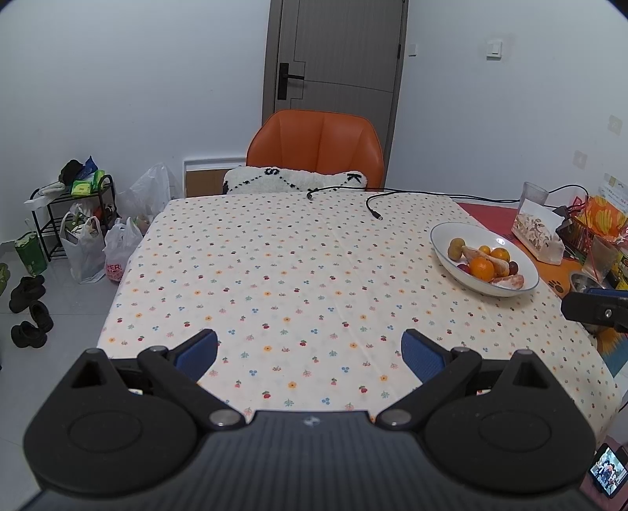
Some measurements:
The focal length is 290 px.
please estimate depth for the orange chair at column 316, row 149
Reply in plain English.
The depth of the orange chair at column 316, row 149 is 101.2 centimeters.
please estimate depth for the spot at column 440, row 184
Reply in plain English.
The depth of the spot at column 440, row 184 is 142.9 centimeters.
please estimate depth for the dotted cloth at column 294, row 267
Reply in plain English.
The depth of the dotted cloth at column 294, row 267 is 41.2 centimeters.
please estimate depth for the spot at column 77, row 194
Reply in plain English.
The depth of the spot at column 77, row 194 is 129.3 centimeters.
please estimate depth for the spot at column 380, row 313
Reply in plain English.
The depth of the spot at column 380, row 313 is 34.6 centimeters.
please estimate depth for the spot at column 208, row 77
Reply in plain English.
The depth of the spot at column 208, row 77 is 138.8 centimeters.
